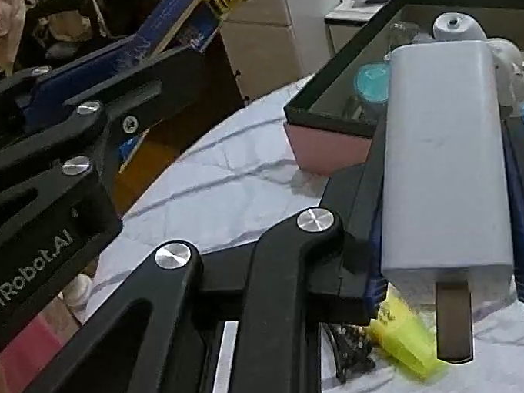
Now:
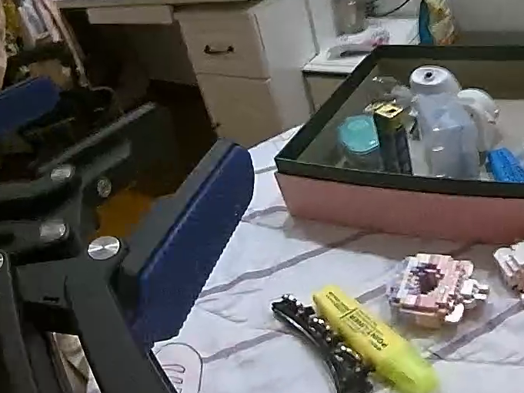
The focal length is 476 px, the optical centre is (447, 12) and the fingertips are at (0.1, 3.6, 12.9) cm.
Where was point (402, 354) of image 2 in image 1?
[409, 328]
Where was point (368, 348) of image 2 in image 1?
[372, 321]
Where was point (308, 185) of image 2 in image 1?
[319, 137]
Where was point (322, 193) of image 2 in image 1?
[334, 145]
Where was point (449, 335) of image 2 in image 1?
[462, 309]
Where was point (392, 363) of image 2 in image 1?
[398, 338]
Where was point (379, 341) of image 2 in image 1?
[385, 314]
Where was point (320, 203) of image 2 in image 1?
[331, 157]
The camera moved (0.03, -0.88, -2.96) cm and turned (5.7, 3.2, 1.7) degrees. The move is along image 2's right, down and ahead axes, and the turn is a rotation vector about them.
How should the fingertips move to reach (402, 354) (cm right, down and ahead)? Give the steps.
Match in image 1: (409, 328)
Lens distortion: too large to triangulate
Depth ≈ 21.8 cm
Right of the camera ≈ -2.6 cm
Down from the camera ≈ 19.3 cm
Offset = (right, down, depth) - fingertips = (-2.6, 19.3, 21.8) - (0.1, 3.6, 12.9) = (-2.7, 15.7, 8.9) cm
Between the fingers? no
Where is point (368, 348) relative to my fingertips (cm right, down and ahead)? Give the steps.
Match in image 1: (372, 321)
Lens distortion: too large to triangulate
Depth ≈ 22.2 cm
Right of the camera ≈ -4.6 cm
Down from the camera ≈ 19.4 cm
Offset = (right, down, depth) - fingertips = (-4.6, 19.4, 22.2) - (0.1, 3.6, 12.9) = (-4.7, 15.8, 9.3) cm
Between the fingers? no
